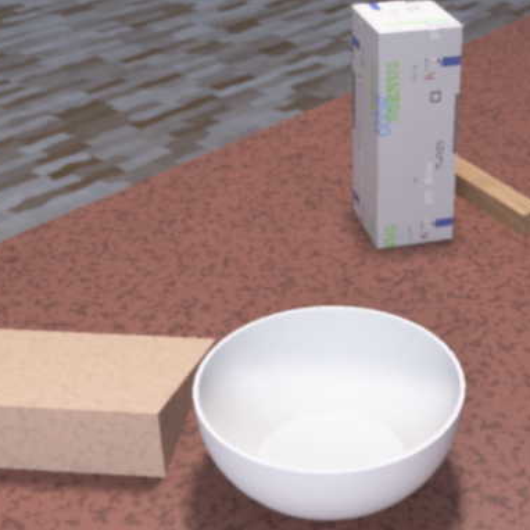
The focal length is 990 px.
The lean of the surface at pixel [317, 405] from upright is 50 deg.
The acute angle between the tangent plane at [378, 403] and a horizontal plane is 44 deg.
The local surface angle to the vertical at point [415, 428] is 45 deg.
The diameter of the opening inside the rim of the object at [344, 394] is 0.105 m.
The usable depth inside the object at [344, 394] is 0.042 m.
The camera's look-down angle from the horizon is 30 deg.
